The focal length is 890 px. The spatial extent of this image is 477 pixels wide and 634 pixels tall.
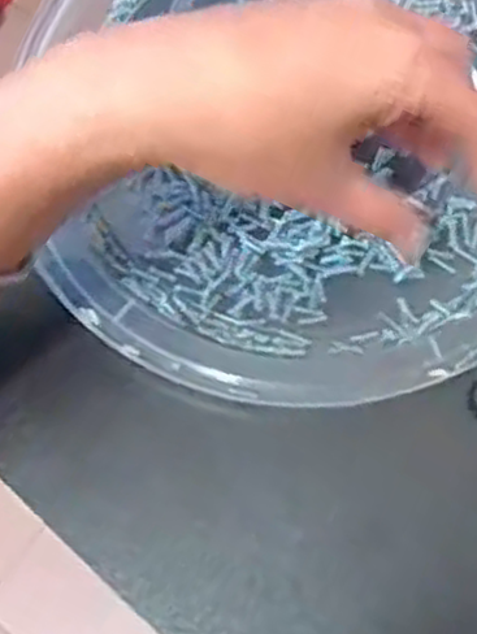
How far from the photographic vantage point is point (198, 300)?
331 millimetres

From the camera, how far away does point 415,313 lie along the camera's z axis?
0.316m

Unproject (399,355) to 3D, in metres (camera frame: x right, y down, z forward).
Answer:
(0.056, 0.013, 0.307)

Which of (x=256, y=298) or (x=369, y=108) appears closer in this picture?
(x=369, y=108)

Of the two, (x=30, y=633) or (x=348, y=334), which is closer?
(x=348, y=334)

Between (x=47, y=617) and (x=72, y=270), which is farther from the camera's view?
(x=47, y=617)

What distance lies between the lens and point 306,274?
0.326 metres

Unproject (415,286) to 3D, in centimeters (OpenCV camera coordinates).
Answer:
(6.4, -1.1, 31.9)

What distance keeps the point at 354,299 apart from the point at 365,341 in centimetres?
1.6

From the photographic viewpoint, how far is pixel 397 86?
24.8cm

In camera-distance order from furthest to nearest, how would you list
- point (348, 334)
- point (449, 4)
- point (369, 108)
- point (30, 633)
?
point (30, 633)
point (449, 4)
point (348, 334)
point (369, 108)

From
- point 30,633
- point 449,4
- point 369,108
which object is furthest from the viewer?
point 30,633

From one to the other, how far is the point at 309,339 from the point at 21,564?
86.8cm

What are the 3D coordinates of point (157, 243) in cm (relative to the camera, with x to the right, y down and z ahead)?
(-3.0, -2.8, 34.0)

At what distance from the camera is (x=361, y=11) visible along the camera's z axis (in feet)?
0.835

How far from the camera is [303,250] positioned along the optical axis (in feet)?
1.076

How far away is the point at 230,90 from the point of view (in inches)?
9.42

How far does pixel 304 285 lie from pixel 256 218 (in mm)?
34

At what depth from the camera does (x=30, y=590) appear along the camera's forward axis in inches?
43.25

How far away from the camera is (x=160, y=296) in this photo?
1.091 ft

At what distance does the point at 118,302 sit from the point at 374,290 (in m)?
0.092

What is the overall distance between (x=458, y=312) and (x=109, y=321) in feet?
0.406

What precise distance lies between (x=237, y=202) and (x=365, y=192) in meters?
0.075
